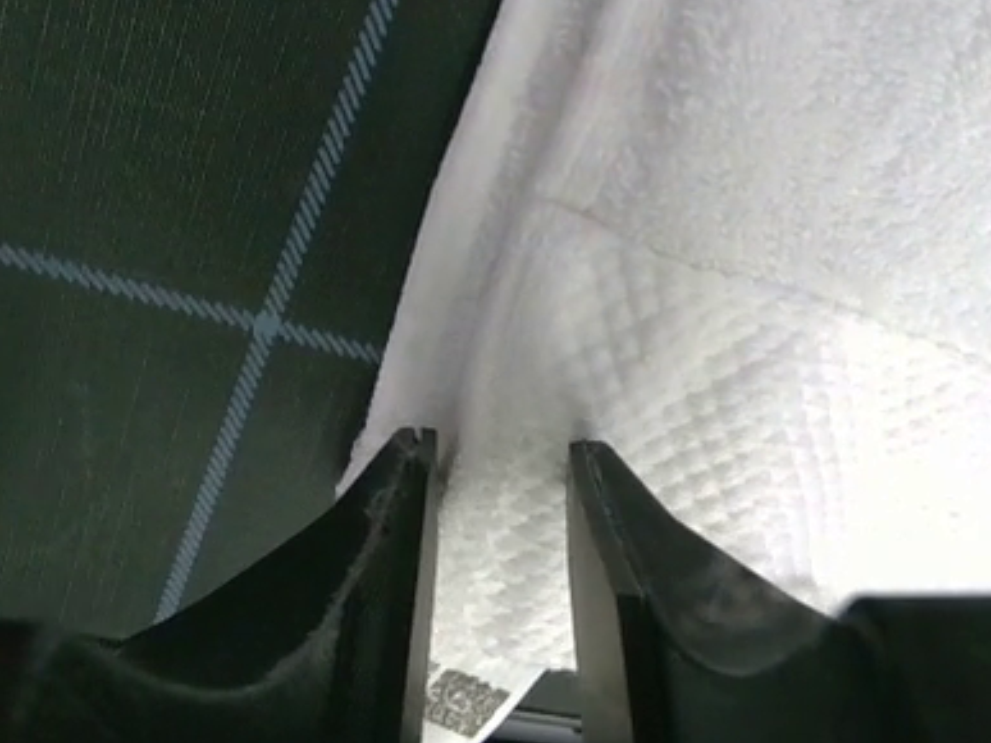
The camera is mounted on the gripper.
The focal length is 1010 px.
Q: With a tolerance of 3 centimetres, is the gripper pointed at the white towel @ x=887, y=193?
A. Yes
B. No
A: B
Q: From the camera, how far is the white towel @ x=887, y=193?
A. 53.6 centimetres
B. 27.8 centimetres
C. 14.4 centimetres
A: C
